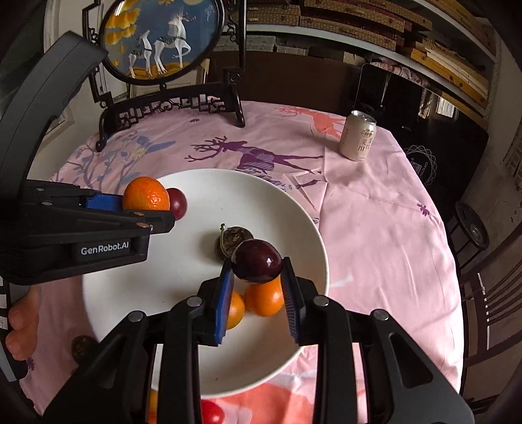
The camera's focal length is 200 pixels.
**Do you know how wide the dark round fruit @ (256,261) is, in cm? A rough figure will do. Don't use digits.**
three centimetres

**Say the depth of the pale cylindrical drink can. (in cm) A rough figure will do. Don't use digits.**
thirty-two centimetres

**Calculate the distance from the red cherry tomato @ (178,201) to the dark round fruit @ (256,261). (in cm) A rough figure will do. Don't use digits.**
fifteen centimetres

